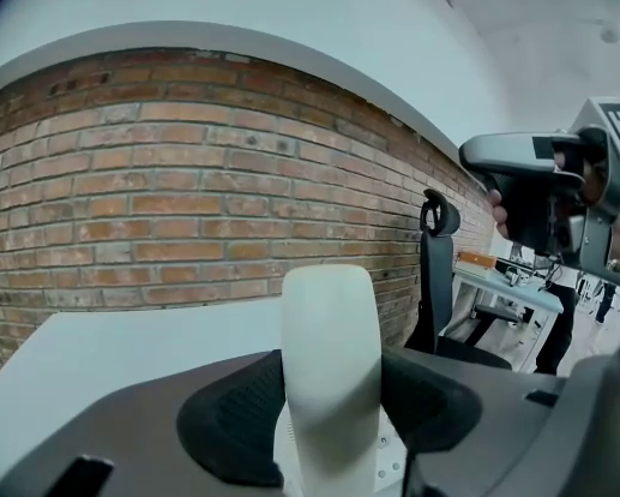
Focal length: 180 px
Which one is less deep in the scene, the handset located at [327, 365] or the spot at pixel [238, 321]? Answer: the handset located at [327, 365]
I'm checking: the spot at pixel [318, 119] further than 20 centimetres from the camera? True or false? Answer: true
